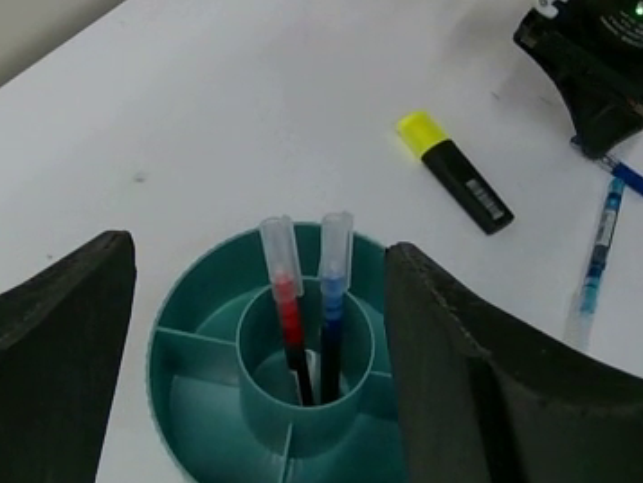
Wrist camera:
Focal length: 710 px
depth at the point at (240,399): 38.4 cm
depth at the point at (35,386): 9.5 cm
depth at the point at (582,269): 48.3 cm
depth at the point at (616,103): 45.4 cm
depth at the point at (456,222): 49.4 cm
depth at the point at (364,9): 59.0 cm
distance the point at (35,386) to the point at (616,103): 43.9 cm
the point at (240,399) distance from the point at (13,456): 30.1 cm
